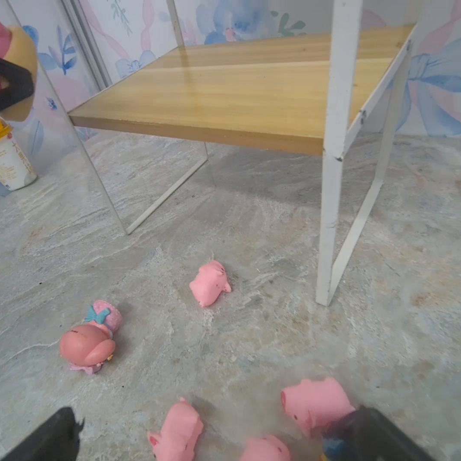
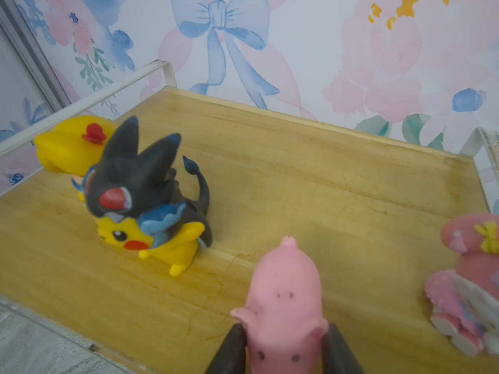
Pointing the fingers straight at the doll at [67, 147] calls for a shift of 9.2 cm to the left and 5.9 cm up.
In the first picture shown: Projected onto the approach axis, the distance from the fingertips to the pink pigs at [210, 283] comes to 19.0 cm.
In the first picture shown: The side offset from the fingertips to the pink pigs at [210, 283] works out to 1.4 cm to the left.
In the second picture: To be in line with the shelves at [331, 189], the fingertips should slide 2.9 cm to the right.
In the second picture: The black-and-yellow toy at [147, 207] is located 7.1 cm from the end effector's fingertips.
